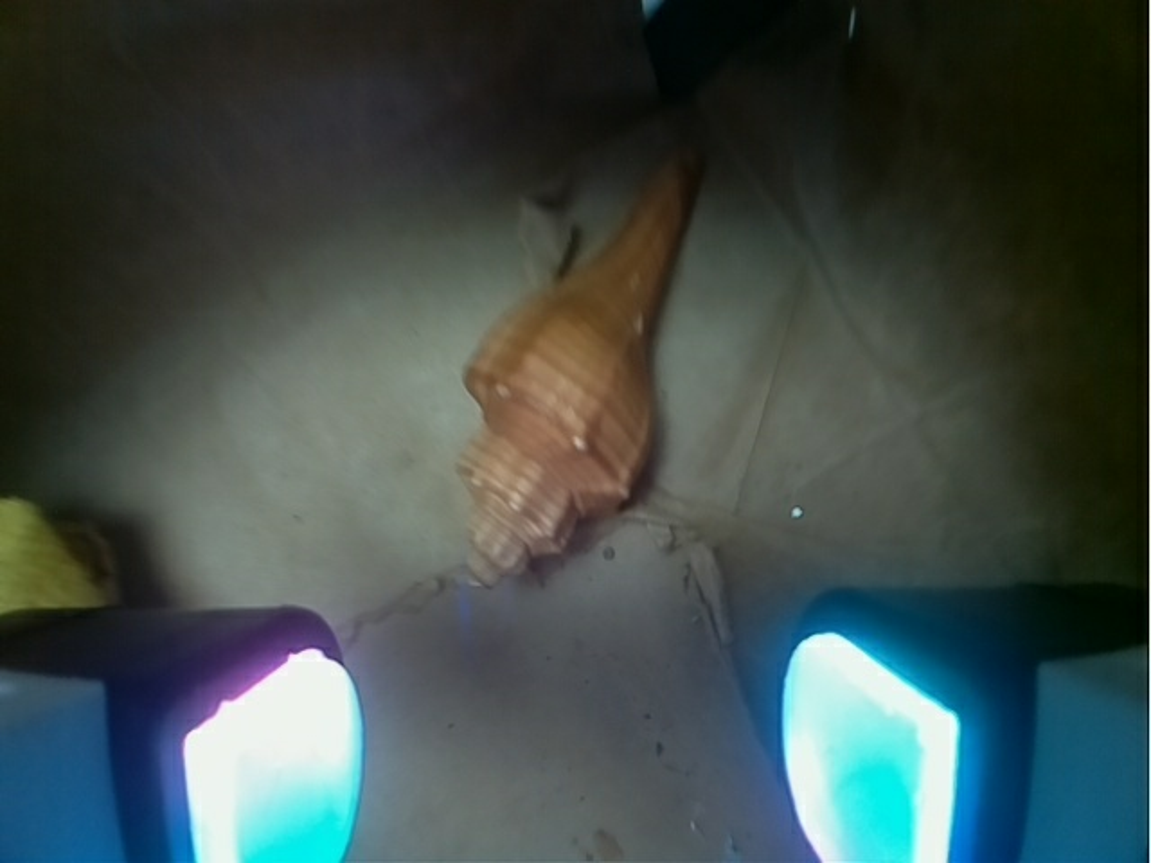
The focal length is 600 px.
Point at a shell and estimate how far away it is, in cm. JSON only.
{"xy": [558, 376], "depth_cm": 9.2}
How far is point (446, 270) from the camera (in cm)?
11.8
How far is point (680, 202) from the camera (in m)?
0.114
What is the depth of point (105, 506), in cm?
11.8
